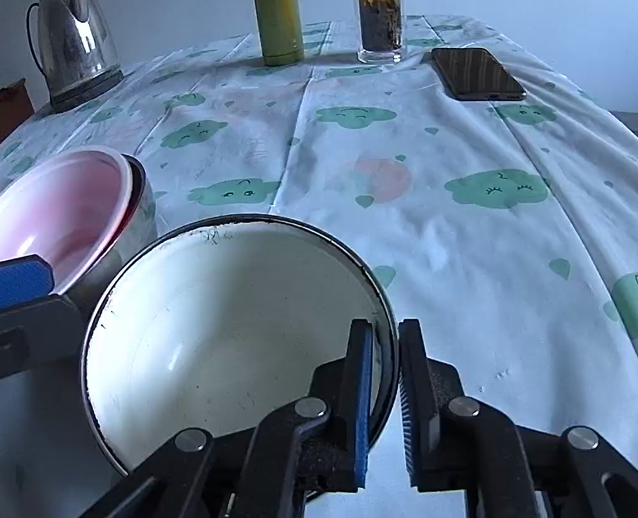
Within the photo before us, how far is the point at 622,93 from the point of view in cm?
155.8

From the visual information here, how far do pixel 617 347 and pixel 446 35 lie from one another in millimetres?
560

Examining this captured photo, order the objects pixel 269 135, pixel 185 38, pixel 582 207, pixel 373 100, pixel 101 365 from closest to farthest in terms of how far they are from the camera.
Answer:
1. pixel 101 365
2. pixel 582 207
3. pixel 269 135
4. pixel 373 100
5. pixel 185 38

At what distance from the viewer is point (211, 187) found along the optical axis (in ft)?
0.91

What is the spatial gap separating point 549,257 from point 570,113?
0.20 m

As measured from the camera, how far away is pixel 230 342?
0.501 ft

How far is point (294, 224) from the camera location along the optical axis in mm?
145

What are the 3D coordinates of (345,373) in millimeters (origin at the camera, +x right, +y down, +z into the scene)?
(6, 28, 92)

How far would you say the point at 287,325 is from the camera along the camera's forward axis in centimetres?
14.9

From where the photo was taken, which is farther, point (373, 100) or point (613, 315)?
point (373, 100)

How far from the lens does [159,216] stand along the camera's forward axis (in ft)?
0.86

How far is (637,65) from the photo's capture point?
142.0 cm

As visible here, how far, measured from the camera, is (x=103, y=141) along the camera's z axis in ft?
1.30

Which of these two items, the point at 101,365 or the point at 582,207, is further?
the point at 582,207

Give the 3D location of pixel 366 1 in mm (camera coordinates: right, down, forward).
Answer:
(47, -311, 394)

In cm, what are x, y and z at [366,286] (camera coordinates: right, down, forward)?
(1.5, 0.9, 12.6)

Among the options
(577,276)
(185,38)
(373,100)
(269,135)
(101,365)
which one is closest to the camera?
(101,365)

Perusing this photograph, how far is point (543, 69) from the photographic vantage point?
0.37 metres

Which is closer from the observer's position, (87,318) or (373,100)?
(87,318)

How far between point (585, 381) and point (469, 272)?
8.0cm

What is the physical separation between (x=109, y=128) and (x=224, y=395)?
422 millimetres

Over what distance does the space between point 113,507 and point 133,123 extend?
457 mm

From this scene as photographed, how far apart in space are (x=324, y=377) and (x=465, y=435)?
0.04 m
